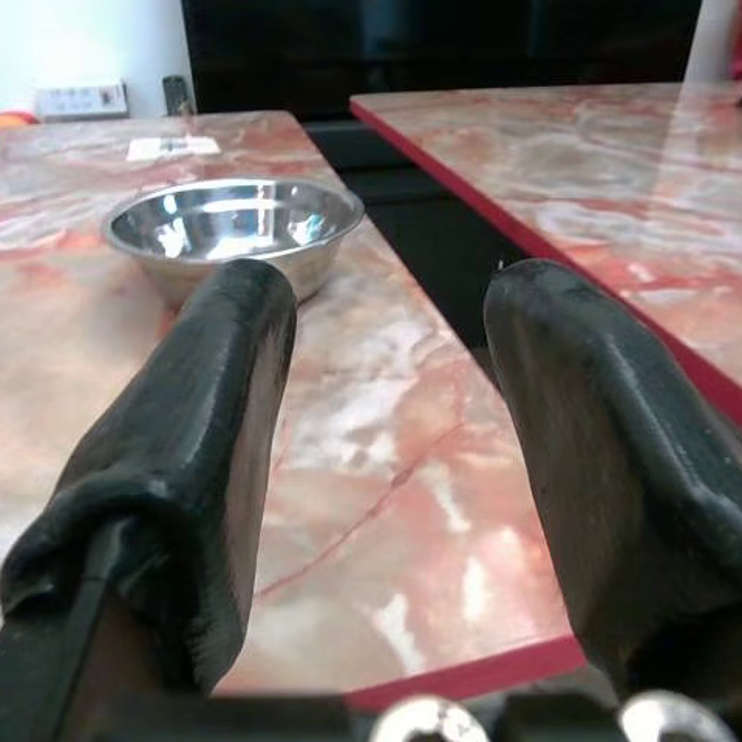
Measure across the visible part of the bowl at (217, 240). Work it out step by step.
Real size ≈ 12.0 cm
Edge pixels: (112, 245), (342, 236)
Size in the image = √((342 - 112)² + (245 - 236)²) = 230 px
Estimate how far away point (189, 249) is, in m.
0.407
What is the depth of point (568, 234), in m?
0.447
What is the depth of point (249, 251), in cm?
41.7
